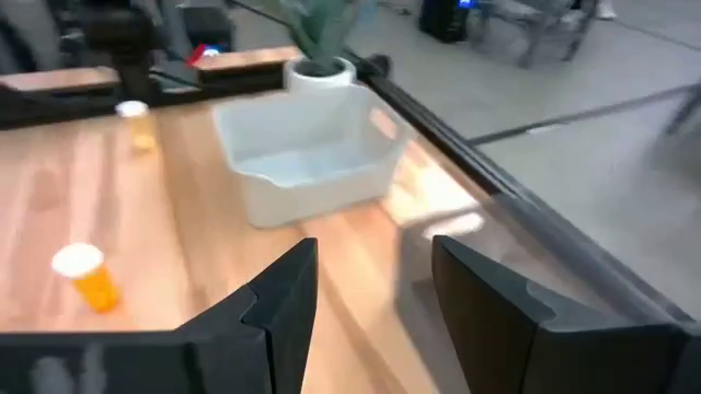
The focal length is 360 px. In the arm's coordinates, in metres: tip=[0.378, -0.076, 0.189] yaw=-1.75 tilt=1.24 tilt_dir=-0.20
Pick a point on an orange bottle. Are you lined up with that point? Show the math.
Orange bottle: pixel (89, 273)
Going straight down, the gripper lands: below the image
Gap right in the image ≈ -0.193 m
Gap up in the image ≈ 0.090 m
Image right, in the arm's axes = (cos(yaw), sin(yaw)) = (cos(-1.75), sin(-1.75)) = (-0.178, -0.984)
Image up, in the arm's axes = (-sin(yaw), cos(yaw)) = (0.984, -0.178)
Move = gap right × image right + gap up × image up = -0.193 × (-0.178, -0.984) + 0.090 × (0.984, -0.178) = (0.123, 0.174) m
Goal = tip + move = (0.378, -0.076) + (0.123, 0.174) = (0.501, 0.098) m
Distance to move = √(0.123² + 0.174²) = 0.213 m
Lined up (within 0.02 m)? 0.213 ≥ 0.02, so no
